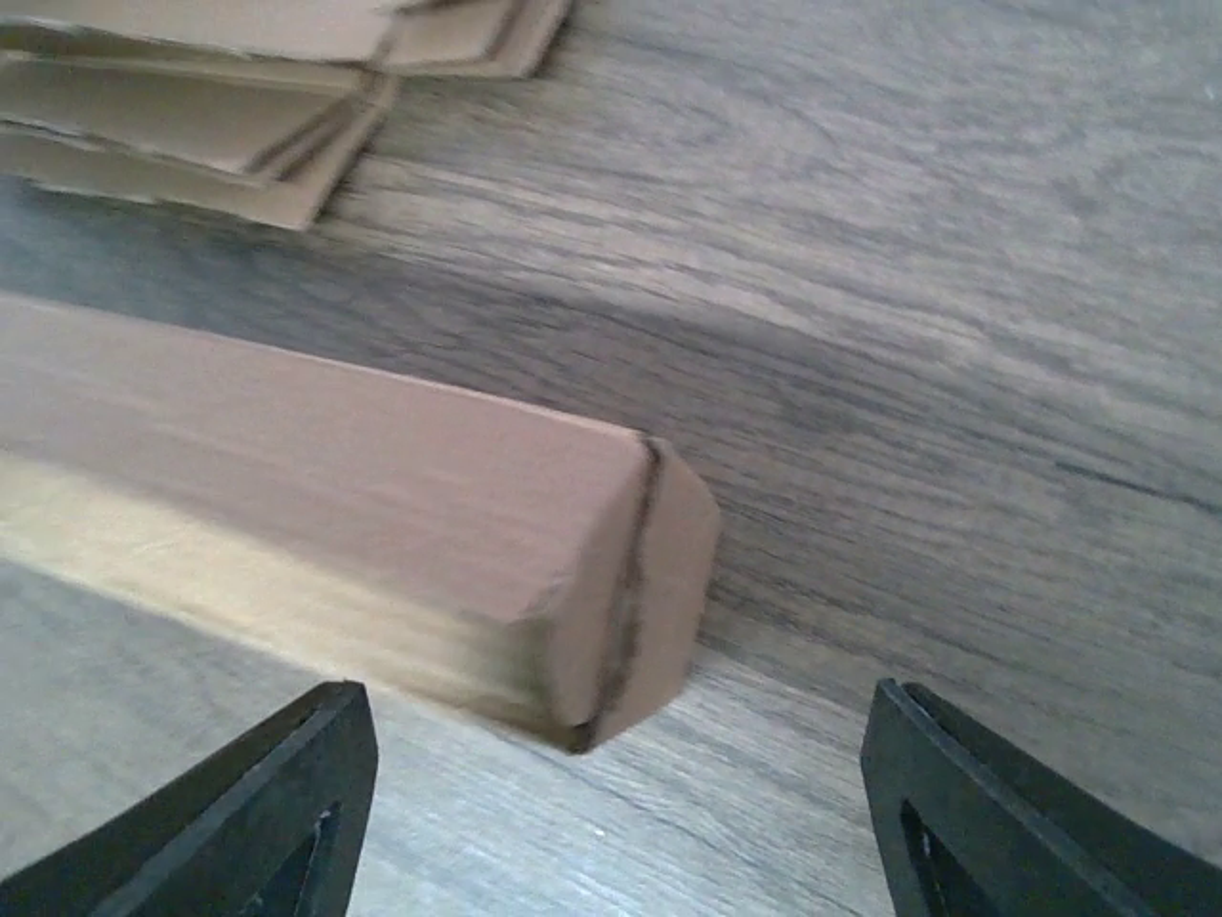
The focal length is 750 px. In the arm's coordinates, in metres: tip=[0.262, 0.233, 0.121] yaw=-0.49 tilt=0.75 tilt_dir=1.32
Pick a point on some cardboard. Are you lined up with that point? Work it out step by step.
Cardboard: pixel (499, 558)
Where the gripper would land if lowered vertically: (706, 702)
Offset right in the image ≈ -0.014 m
Offset up in the image ≈ 0.021 m
Image right, in the arm's axes = (cos(yaw), sin(yaw)) = (cos(-0.49), sin(-0.49)) = (0.882, -0.471)
Image up, in the arm's axes = (-sin(yaw), cos(yaw)) = (0.471, 0.882)
Move = offset right × image right + offset up × image up = -0.014 × (0.882, -0.471) + 0.021 × (0.471, 0.882) = (-0.002, 0.025) m
Goal = tip + move = (0.262, 0.233) + (-0.002, 0.025) = (0.260, 0.258) m
Distance to move = √((-0.002)² + 0.025²) = 0.025 m
Lined up (within 0.02 m)? 0.025 ≥ 0.02, so no
